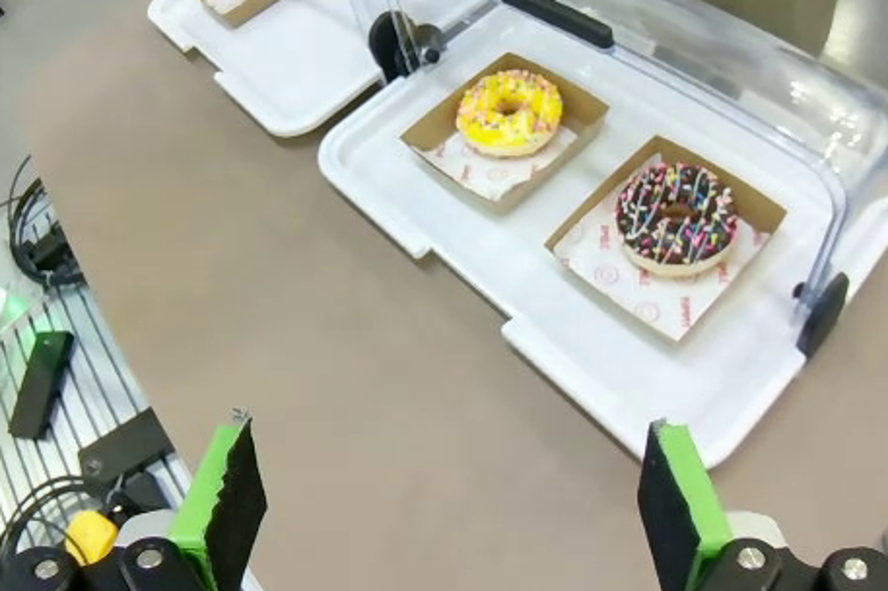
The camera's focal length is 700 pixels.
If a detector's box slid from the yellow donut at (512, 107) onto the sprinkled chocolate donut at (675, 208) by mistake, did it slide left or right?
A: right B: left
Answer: A: right
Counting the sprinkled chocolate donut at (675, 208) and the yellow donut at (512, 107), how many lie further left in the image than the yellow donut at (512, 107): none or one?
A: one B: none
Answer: B: none
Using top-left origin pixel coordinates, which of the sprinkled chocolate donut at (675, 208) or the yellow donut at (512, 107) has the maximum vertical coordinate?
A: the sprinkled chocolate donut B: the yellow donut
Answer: A: the sprinkled chocolate donut
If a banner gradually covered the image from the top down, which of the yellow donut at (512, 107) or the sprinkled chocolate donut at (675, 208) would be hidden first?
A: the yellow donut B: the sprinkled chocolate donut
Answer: A: the yellow donut
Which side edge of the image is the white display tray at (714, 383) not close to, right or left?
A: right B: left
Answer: B: left
